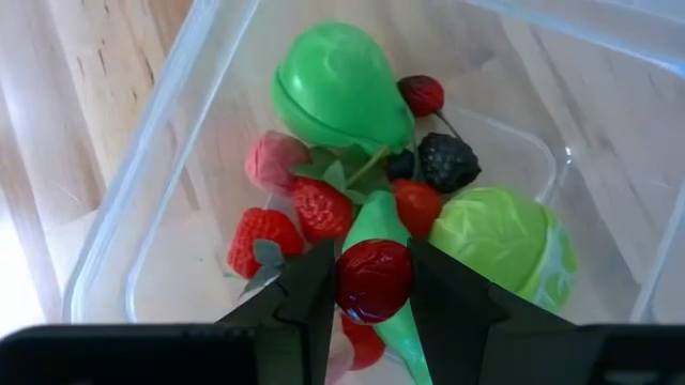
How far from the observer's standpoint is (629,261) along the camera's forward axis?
15.0cm

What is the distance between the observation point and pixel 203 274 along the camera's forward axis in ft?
0.586

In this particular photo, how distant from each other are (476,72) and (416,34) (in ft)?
0.113

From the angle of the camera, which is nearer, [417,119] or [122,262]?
[417,119]

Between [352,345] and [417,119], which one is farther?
[417,119]

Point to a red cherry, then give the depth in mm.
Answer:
(374,280), 90 mm

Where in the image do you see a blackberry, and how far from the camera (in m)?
(447,160), 0.134 m

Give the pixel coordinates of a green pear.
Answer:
(337, 87)

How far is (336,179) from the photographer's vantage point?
0.128 metres

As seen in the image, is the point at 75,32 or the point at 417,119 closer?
the point at 417,119

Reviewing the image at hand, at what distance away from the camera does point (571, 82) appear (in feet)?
0.521

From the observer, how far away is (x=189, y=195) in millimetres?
182

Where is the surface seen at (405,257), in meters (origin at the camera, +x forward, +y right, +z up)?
(0.095, 0.016, -0.017)

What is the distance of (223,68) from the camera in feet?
0.598

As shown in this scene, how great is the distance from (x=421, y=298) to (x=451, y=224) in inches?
1.50

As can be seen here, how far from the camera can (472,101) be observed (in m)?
0.164

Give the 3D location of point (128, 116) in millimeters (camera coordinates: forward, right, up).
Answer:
(188, -118, 44)

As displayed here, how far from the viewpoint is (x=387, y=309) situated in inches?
3.64

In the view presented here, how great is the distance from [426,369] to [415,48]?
5.58 inches

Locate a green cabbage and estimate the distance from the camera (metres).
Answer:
(499,235), 0.114 metres

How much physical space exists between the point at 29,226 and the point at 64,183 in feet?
0.105
